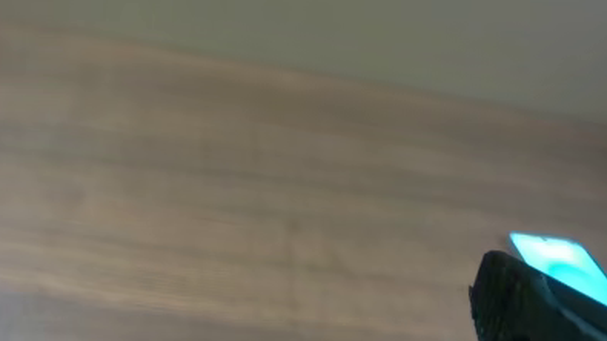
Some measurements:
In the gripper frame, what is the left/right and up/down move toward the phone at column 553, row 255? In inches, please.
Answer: 10.5 in right, 8.8 in down.
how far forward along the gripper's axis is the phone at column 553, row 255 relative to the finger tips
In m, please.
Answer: 0.245 m.
